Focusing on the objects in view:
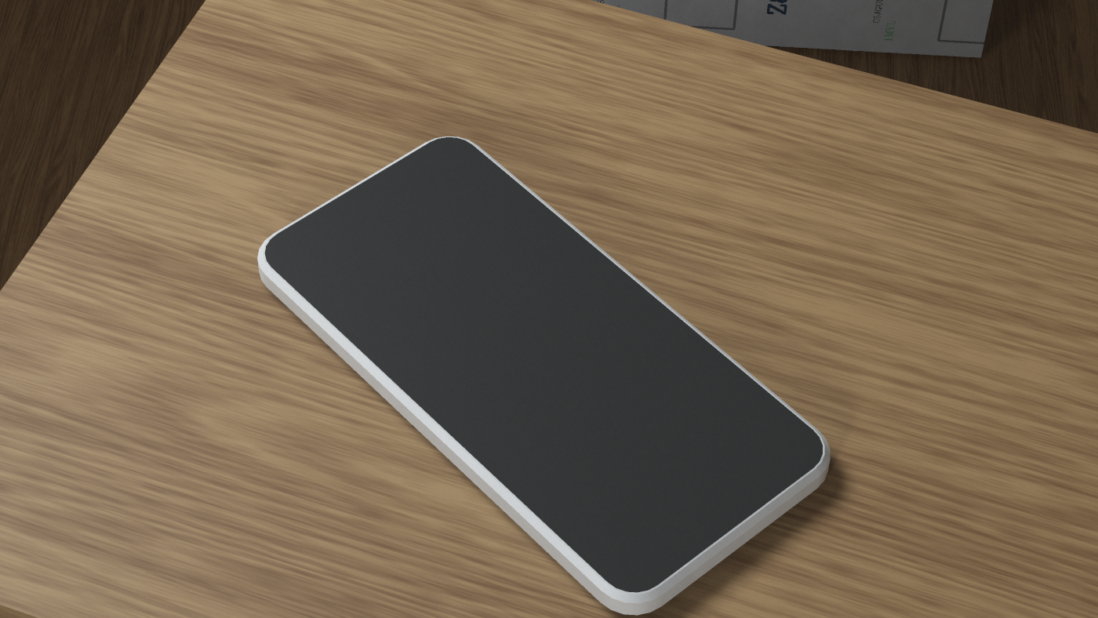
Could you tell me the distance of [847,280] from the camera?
0.616 metres

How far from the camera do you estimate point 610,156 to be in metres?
0.645

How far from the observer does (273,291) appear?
23.90 inches

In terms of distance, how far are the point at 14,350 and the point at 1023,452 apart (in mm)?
257

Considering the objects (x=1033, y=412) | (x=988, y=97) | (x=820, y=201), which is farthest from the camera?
(x=988, y=97)

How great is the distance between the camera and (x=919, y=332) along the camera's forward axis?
605mm

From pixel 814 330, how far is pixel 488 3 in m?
0.152

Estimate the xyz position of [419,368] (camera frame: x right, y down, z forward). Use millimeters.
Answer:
(-32, 15, 583)

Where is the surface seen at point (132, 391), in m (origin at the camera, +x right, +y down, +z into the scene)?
(-0.105, 0.021, 0.588)

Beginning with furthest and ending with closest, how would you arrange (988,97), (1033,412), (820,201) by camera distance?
(988,97), (820,201), (1033,412)

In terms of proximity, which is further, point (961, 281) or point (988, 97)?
point (988, 97)

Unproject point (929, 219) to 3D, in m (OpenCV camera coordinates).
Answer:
(0.104, -0.024, 0.631)

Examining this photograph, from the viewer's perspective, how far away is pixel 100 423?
0.581 m

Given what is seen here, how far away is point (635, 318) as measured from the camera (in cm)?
59.5

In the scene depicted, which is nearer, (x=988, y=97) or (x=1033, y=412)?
(x=1033, y=412)

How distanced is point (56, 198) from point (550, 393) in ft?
7.111

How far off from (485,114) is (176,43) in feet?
0.308

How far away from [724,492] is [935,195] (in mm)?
125

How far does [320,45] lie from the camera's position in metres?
0.672

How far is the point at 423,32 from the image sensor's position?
67.6cm

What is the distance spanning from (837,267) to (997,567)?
0.101 meters

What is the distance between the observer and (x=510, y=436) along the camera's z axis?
57.0cm
